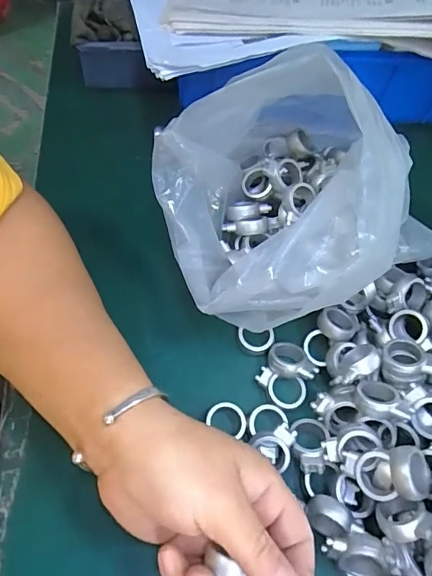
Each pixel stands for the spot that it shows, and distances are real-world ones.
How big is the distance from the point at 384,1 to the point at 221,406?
1.106 ft

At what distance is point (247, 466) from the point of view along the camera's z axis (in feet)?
0.789

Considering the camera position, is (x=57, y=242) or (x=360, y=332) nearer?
(x=57, y=242)

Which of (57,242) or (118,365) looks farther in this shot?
(57,242)

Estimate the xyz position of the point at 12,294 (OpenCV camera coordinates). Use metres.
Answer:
(-0.116, 0.003, 0.264)

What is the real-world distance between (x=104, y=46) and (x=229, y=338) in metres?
0.297

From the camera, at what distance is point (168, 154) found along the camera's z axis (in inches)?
11.55

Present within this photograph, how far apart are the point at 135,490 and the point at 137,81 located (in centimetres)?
37.7

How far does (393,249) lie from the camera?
0.857ft

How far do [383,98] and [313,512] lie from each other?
36.6cm

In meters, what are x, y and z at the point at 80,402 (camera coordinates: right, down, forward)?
(-0.069, 0.057, 0.241)

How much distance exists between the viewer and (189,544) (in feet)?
0.818

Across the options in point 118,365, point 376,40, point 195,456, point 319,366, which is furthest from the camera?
point 376,40

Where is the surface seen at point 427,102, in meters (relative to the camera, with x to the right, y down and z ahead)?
(0.207, -0.182, 0.435)

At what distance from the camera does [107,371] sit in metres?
0.250

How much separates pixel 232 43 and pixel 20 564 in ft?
1.241

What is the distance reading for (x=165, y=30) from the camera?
364mm

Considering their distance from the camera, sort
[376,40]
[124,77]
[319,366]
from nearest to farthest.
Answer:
[319,366]
[376,40]
[124,77]

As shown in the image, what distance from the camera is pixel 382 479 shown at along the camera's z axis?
27.7 cm

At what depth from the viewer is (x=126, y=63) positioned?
1.388ft

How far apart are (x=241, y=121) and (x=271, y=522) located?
24.1 centimetres

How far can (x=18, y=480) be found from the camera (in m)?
0.287
